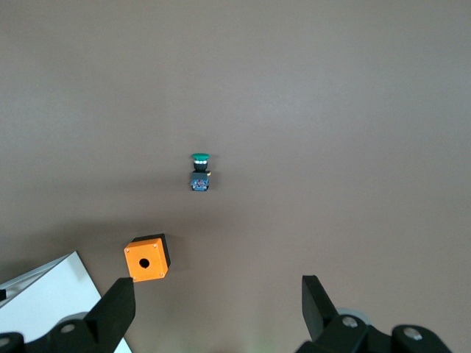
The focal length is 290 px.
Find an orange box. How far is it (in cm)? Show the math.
Position in the image: (147, 257)
Endpoints: (127, 263), (166, 255)
Size in the image = sqrt((166 - 127)^2 + (263 - 255)^2) = 40 px
True size ≈ 8.3 cm
Depth = focal length * true size / size in the image = 290 * 8.3 / 40 = 60.2 cm
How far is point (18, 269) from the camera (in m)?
0.67
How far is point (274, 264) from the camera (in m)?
0.67
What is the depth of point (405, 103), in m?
0.61
